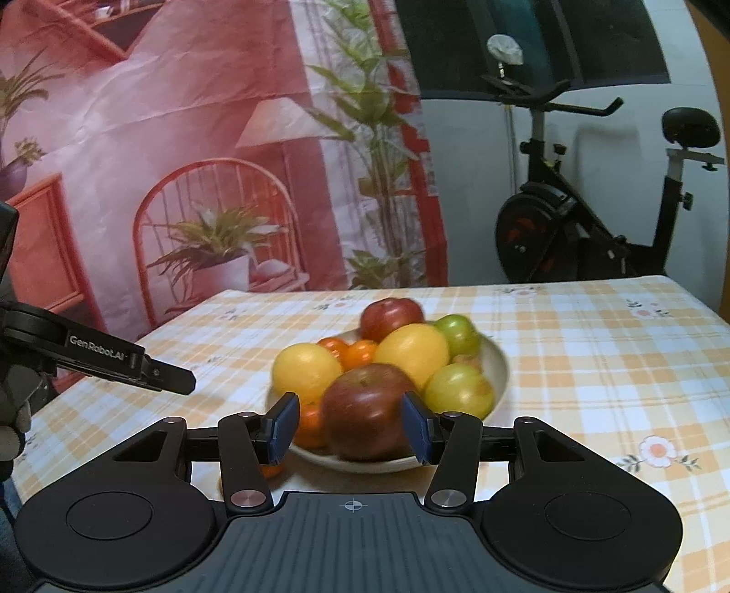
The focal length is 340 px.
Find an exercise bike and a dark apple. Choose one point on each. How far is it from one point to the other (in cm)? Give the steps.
Exercise bike: at (570, 236), depth ~ 101.6 cm
Dark apple: at (365, 410), depth ~ 18.0 cm
Gap across the image ~ 86.2 cm
Depth gap = 101.6 - 18.0 = 83.6 cm
Straight-line distance = sqrt(gap across the image**2 + depth gap**2) = sqrt(86.2**2 + 83.6**2) = 120.1 cm
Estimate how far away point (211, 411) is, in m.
0.303
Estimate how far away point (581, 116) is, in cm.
97.0
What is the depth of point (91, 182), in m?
0.544
